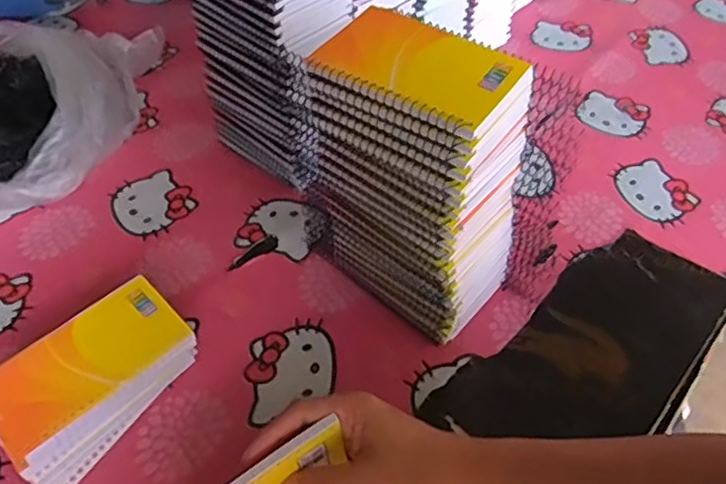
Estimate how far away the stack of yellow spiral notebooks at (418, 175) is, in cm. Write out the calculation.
Edge pixels: (418, 18), (421, 330)
Real size ≈ 24.6 cm
Apparent size = √((421 - 418)² + (330 - 18)²) = 312 px
Focal length ≈ 630 px
Distance from the camera = focal length × real size / apparent size = 630 × 24.6 / 312 = 49.7 cm
